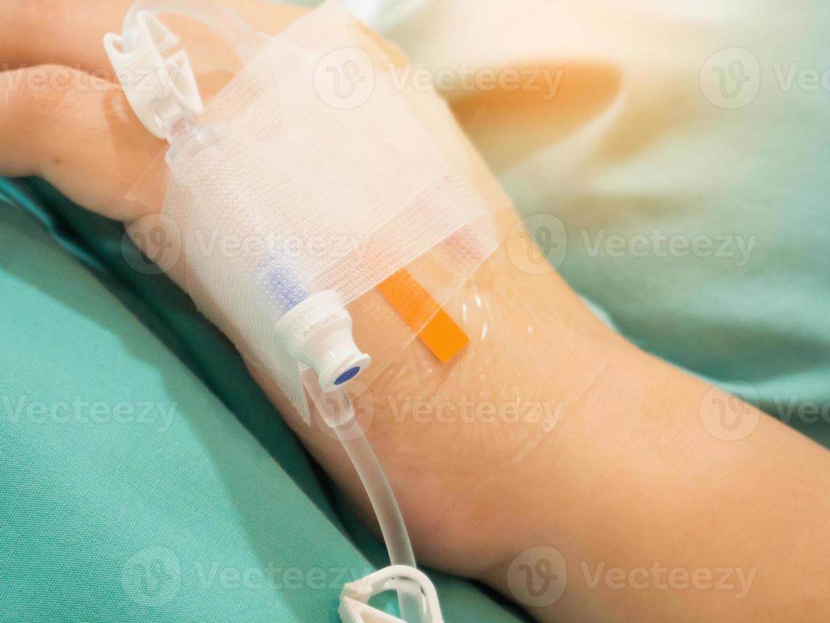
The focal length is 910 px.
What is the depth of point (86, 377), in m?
0.211
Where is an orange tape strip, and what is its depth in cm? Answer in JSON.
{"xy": [423, 315], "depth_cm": 21.7}
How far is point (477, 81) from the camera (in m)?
0.291
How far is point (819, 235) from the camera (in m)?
0.254
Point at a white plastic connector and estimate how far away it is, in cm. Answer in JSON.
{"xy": [154, 74], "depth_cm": 21.1}
